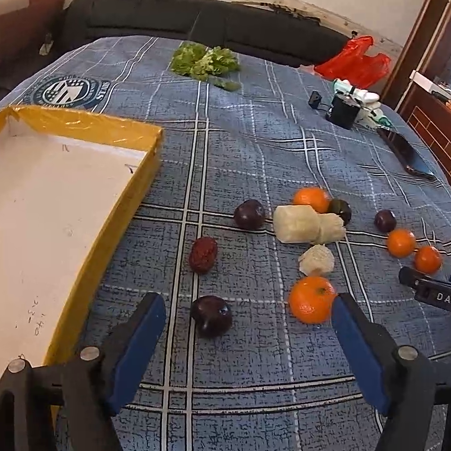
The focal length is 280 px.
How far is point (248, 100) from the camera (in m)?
0.404
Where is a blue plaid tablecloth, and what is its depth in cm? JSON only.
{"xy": [250, 406], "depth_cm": 14.9}
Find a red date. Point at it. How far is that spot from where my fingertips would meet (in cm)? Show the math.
Where the fingertips would meet: at (248, 294), depth ≈ 13.1 cm
Red date: at (203, 254), depth ≈ 20.7 cm
Forward = object depth - fingertip depth = 20.7 - 13.1 = 7.6 cm
Right of the fingertips ≈ -3.4 cm
Down from the fingertips ≈ -1.1 cm
Distance = sqrt(forward^2 + right^2 + down^2) = sqrt(7.6^2 + (-3.4)^2 + (-1.1)^2) = 8.4 cm
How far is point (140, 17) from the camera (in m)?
1.097
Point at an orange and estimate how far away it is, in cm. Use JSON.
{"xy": [311, 299], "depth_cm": 19.2}
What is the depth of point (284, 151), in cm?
36.7
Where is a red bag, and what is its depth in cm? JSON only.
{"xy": [354, 61], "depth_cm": 104.4}
